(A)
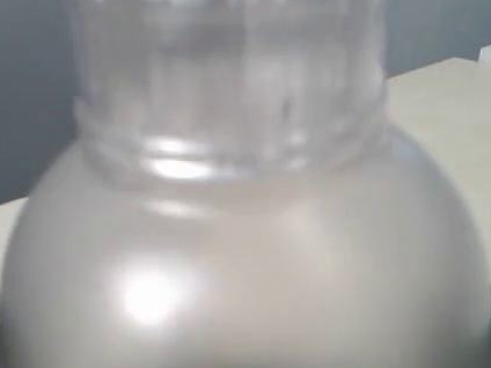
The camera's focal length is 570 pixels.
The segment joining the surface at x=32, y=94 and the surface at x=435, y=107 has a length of 20.7in.
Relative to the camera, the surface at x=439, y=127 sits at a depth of 24.3in.
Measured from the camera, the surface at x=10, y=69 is 29.4in away.
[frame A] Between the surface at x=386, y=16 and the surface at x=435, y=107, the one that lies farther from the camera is the surface at x=386, y=16.
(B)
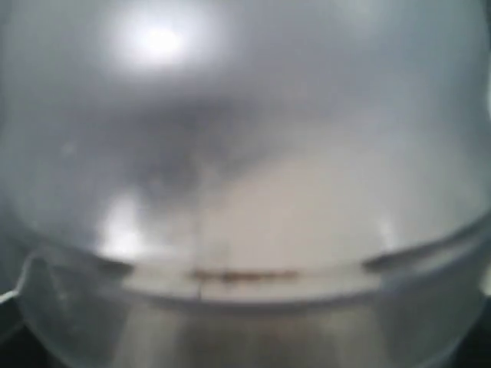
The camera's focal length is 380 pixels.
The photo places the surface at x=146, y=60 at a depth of 10.2in.
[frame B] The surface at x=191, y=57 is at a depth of 10.1in.
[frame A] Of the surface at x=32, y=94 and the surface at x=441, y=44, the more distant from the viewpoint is the surface at x=441, y=44.
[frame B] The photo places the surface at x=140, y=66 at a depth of 10.2in.
